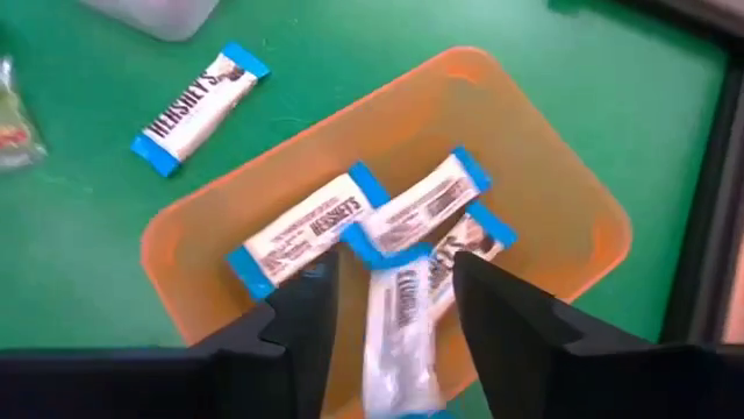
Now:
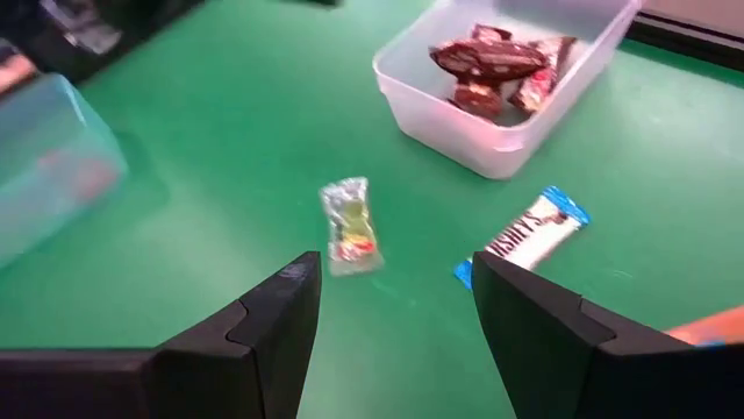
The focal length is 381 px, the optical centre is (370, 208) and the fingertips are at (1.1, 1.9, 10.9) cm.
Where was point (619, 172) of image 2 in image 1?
[298, 21]
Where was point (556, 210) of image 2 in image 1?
[232, 66]
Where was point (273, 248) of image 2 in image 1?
out of view
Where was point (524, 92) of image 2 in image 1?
out of view
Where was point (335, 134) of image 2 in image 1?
out of view
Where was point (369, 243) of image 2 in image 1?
[19, 133]
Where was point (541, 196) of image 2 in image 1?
[220, 53]
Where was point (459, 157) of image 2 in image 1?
[132, 20]
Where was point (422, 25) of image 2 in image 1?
out of view
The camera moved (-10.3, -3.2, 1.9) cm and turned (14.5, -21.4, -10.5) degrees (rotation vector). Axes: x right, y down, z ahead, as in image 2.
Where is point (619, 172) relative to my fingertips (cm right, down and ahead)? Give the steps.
In image 1: (298, 21)
Lens distortion: small
Corrected for the turn = (298, 21) rotated by (-14.5, 21.4, 10.5) degrees = (467, 132)
Shift in x = 467 - 619 = -152 px
Pixels from centre = 467 - 370 = 97 px
Depth = (focal length × move right - pixels from centre × move ahead) / shift = (381 × (-10.3) - 97 × 1.9) / (-152) = (-3924.3 - 184.3) / (-152) = -4108.6 / (-152) = 27.0 cm
Right of the camera ≈ 17.8 cm
Down from the camera ≈ -2.5 cm
Offset = (right, down, depth) - fingertips = (17.8, -2.5, 27.0) - (1.1, 1.9, 10.9) = (16.7, -4.4, 16.1) cm
Between the fingers? no
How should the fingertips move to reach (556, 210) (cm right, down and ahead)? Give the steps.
In image 1: (232, 66)
Lens distortion: small
Corrected for the turn = (232, 66) rotated by (-14.5, 21.4, 10.5) degrees = (400, 165)
Shift in x = 400 - 556 = -156 px
Pixels from centre = 400 - 370 = 30 px
Depth = (focal length × move right - pixels from centre × move ahead) / shift = (381 × (-10.3) - 30 × 1.9) / (-156) = (-3924.3 - 57) / (-156) = -3981.3 / (-156) = 25.5 cm
Right of the camera = (x - centre x) × depth / focal length = (556 - 370) × 25.5 / 381 = 12.4 cm
Down from the camera = (y - centre y) × depth / focal length = (210 - 208) × 25.5 / 381 = 0.1 cm
Offset = (right, down, depth) - fingertips = (12.4, 0.1, 25.5) - (1.1, 1.9, 10.9) = (11.3, -1.8, 14.6) cm
Between the fingers? no
